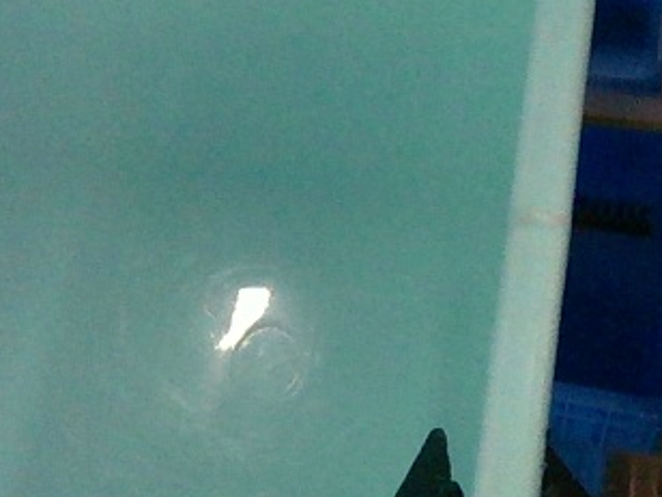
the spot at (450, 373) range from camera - 15.3 cm.
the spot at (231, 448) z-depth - 15.9 cm.
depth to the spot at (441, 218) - 16.1 cm.
